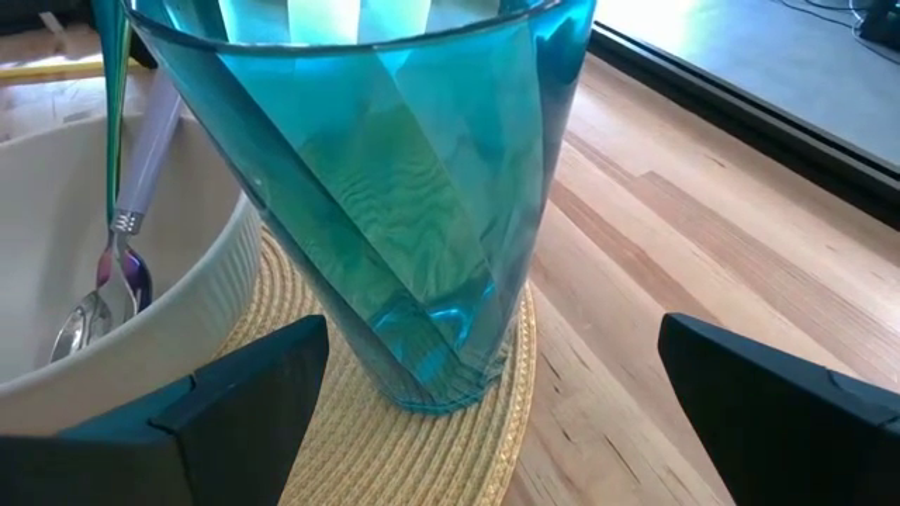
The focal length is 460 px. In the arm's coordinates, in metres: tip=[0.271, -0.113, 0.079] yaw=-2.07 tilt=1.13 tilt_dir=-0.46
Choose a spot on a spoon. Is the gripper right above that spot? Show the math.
Spoon: at (97, 304)
Where the gripper would land: (504, 463)
Gap right in the image ≈ -0.171 m
Gap up in the image ≈ 0.057 m
Image right, in the arm's axes = (cos(yaw), sin(yaw)) = (cos(-2.07), sin(-2.07)) = (-0.479, -0.878)
Image up, in the arm's axes = (-sin(yaw), cos(yaw)) = (0.878, -0.479)
Move = gap right × image right + gap up × image up = -0.171 × (-0.479, -0.878) + 0.057 × (0.878, -0.479) = (0.132, 0.123) m
Target = tip + move = (0.271, -0.113) + (0.132, 0.123) = (0.403, 0.010) m
Distance to move = √(0.132² + 0.123²) = 0.180 m
Lined up (within 0.02 m)? 0.180 ≥ 0.02, so no
